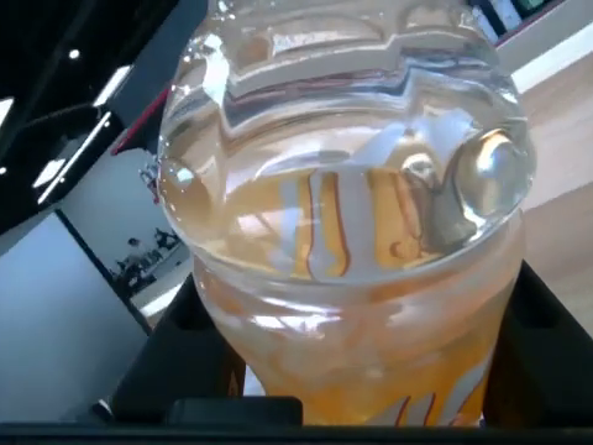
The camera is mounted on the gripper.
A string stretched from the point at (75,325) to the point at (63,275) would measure 9.9 cm.
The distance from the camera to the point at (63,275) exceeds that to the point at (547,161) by 28.3 cm.
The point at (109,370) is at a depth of 76.5 cm.
